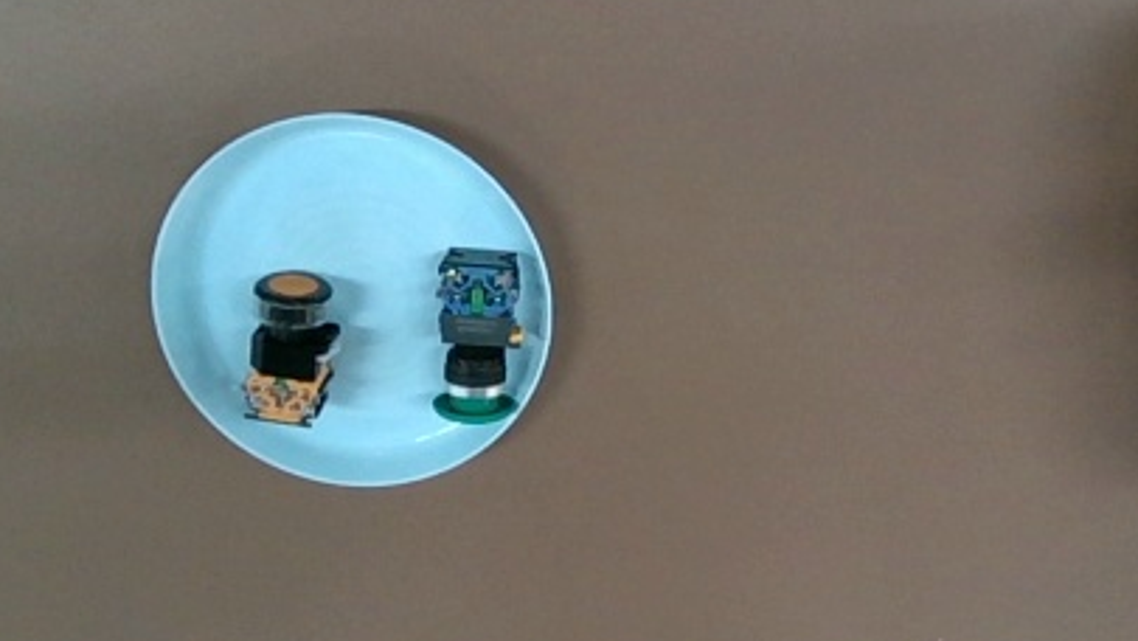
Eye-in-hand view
[request] Say the depth of the blue plate.
[reply] ~0.507 meters
[request] teleop here, will the blue plate fit between the pads at 0.44 meters open? Reply YES or NO.
[reply] YES
